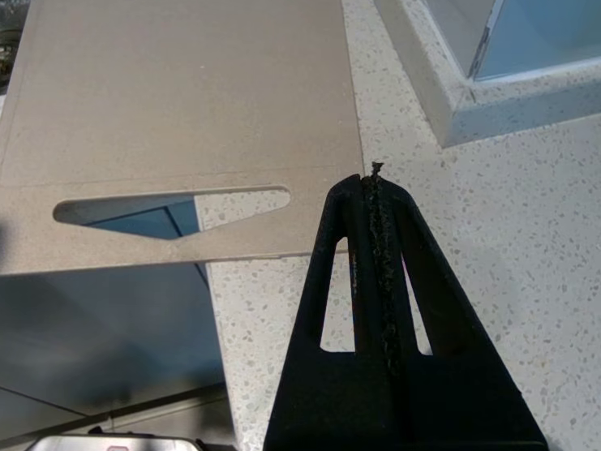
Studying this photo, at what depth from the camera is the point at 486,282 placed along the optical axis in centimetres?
30.9

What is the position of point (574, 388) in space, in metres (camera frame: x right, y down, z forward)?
(0.149, 0.089, 0.282)

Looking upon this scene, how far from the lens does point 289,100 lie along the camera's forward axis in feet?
1.23

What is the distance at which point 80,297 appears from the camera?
1.656ft

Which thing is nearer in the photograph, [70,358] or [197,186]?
[197,186]

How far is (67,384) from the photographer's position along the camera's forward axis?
771mm

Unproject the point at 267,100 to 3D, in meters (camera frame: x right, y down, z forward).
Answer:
(-0.025, -0.091, 0.375)

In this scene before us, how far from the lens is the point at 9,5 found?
0.72 m

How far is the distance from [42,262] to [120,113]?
11.8 centimetres

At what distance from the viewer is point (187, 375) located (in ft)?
2.96

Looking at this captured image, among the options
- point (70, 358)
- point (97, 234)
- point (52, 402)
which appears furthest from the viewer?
point (52, 402)

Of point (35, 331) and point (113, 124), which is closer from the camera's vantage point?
point (113, 124)

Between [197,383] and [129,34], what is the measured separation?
71.1cm

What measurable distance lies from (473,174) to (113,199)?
0.24m

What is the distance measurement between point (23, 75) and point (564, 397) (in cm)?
42.4

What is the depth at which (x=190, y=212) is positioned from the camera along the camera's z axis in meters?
0.34

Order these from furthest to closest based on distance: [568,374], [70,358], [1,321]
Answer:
1. [70,358]
2. [1,321]
3. [568,374]

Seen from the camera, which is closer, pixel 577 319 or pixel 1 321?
pixel 577 319

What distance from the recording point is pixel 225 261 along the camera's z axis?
1.062 feet

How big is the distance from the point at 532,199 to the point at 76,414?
90.6 cm

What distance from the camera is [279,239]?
324 mm

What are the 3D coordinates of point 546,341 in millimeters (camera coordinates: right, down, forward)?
(139, 65, 294)

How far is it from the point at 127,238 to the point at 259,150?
0.10 meters
